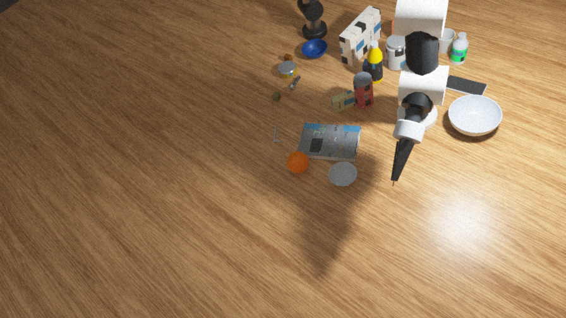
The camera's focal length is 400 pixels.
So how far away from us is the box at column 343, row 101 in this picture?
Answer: 1.6 m
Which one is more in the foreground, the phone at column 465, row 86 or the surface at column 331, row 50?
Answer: the phone at column 465, row 86
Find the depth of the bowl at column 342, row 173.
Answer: 1.4 m
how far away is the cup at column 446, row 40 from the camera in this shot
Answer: 1.6 m
